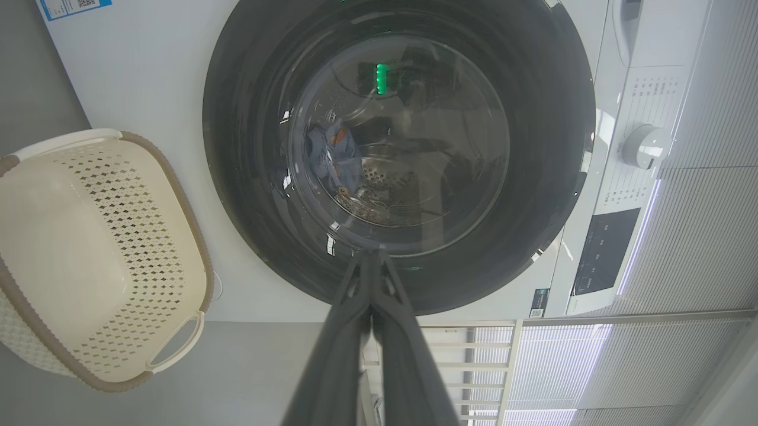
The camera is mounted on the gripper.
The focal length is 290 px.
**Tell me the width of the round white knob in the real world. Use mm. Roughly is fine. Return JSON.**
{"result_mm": 59}

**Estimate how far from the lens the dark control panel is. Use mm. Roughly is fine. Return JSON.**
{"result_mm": 457}

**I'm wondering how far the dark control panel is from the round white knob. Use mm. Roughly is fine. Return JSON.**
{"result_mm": 173}

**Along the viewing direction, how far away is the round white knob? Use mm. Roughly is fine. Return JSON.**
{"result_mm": 369}

